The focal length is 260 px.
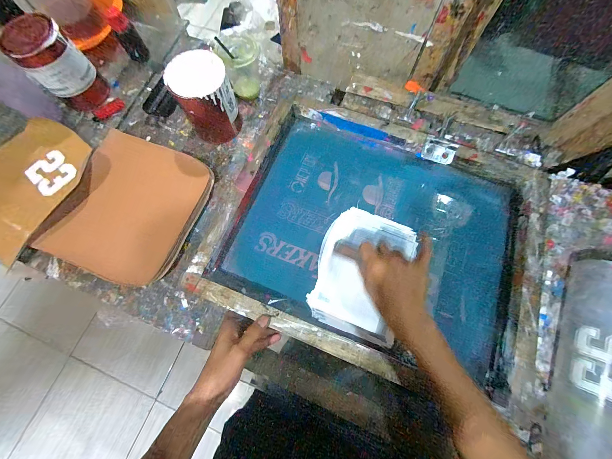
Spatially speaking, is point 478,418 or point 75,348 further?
point 75,348

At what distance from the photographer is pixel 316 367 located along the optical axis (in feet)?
1.480

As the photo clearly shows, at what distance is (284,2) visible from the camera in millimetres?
562

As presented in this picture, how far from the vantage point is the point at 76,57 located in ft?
1.737

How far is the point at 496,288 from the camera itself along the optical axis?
454 mm

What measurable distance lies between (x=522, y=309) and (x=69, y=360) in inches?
57.32

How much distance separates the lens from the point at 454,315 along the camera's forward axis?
0.448 metres

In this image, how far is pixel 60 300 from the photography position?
1.083 meters

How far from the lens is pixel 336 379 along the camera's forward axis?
0.442m

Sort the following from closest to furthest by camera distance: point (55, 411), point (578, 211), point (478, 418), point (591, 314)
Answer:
point (478, 418) → point (591, 314) → point (578, 211) → point (55, 411)

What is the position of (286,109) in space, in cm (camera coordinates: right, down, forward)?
(-4.0, -25.5, 54.4)

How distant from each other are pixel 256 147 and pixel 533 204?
52.6cm

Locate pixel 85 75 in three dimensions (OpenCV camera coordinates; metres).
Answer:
(-0.473, -0.331, 0.553)

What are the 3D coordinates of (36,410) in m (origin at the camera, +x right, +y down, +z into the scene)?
(-0.976, 0.653, 0.931)

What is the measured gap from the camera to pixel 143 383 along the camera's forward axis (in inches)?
37.94

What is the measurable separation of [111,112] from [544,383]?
3.328ft

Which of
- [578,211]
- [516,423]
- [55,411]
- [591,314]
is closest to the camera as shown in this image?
[516,423]

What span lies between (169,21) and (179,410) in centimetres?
99.2

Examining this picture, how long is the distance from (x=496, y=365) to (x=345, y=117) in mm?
523

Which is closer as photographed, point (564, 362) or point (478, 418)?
point (478, 418)

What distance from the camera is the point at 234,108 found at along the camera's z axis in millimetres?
533

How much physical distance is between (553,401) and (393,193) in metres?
0.420

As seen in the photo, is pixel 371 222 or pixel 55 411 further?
pixel 55 411
